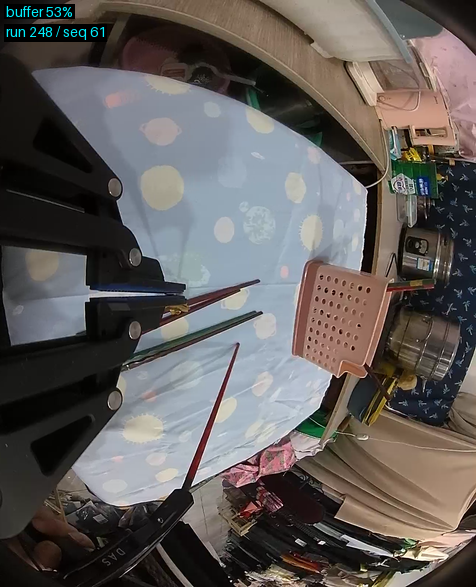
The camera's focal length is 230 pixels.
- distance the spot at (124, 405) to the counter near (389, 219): 0.86 m
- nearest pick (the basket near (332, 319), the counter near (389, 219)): the basket
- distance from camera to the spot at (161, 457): 0.28 m
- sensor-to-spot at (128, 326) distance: 0.07 m
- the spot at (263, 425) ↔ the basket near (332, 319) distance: 0.28 m
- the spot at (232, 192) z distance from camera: 0.25 m
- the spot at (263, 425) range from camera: 0.43 m
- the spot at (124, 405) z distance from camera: 0.22 m
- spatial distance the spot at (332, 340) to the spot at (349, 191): 0.32 m
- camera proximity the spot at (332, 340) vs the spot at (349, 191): the spot at (332, 340)
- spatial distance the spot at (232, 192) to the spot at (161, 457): 0.40 m
